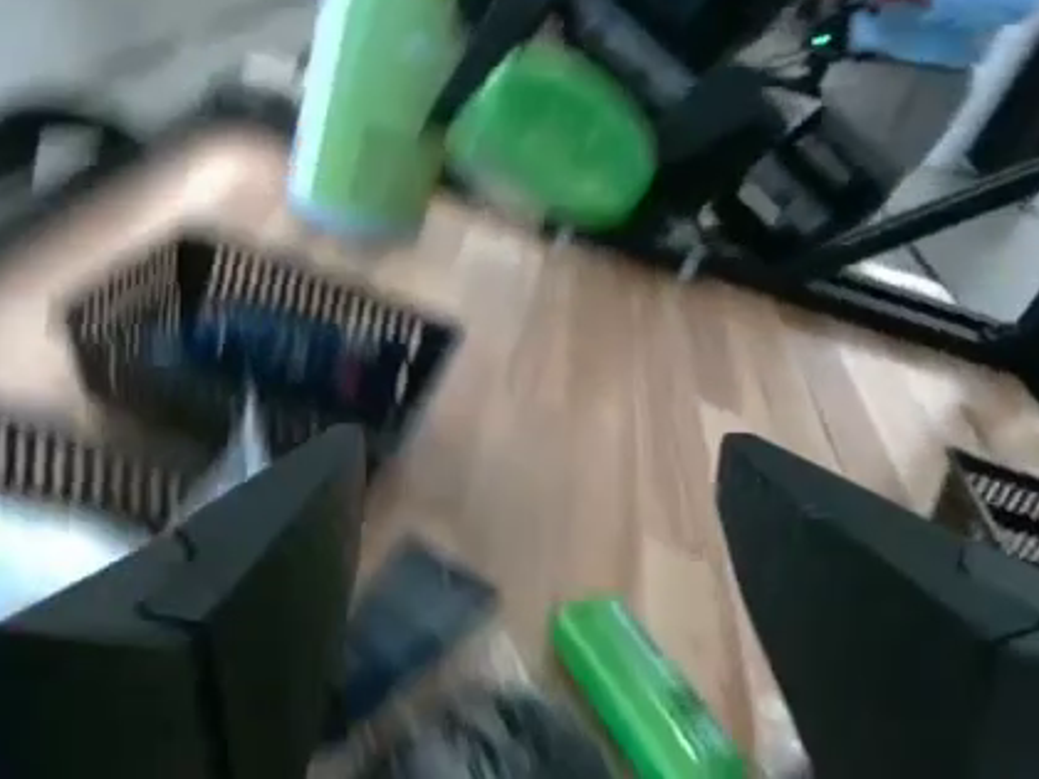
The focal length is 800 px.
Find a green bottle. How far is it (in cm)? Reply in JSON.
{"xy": [622, 696], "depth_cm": 28.1}
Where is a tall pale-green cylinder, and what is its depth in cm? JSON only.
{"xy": [384, 45], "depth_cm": 49.9}
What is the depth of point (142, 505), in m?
0.277
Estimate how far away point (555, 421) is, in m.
0.450
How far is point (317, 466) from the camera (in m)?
0.092
